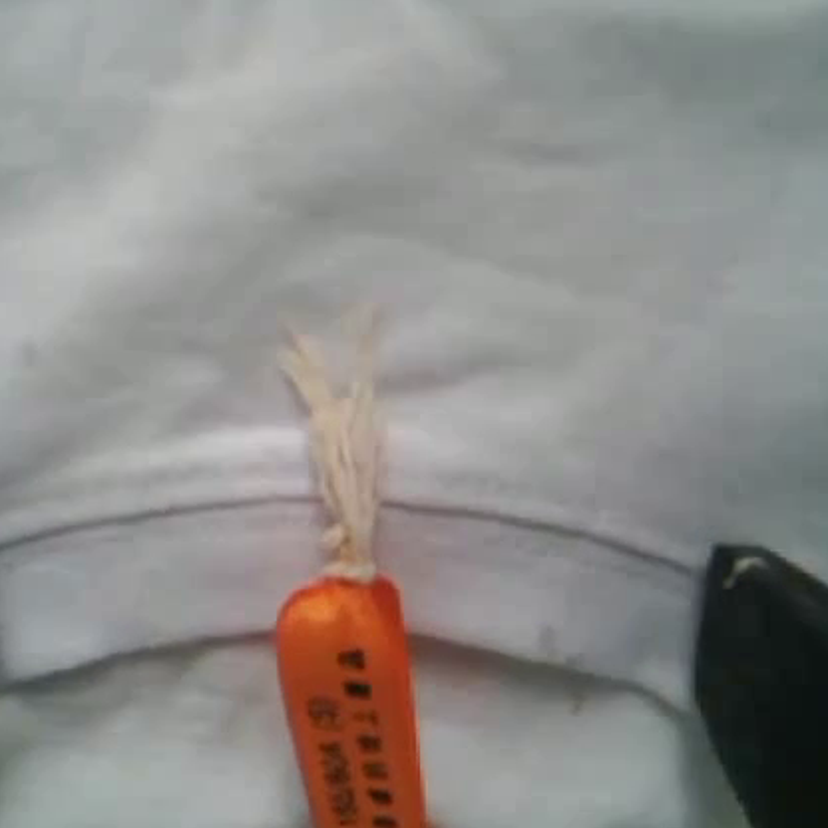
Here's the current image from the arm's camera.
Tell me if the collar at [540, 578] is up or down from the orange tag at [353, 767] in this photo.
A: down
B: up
B: up
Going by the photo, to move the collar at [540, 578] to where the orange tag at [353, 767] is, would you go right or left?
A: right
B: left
B: left
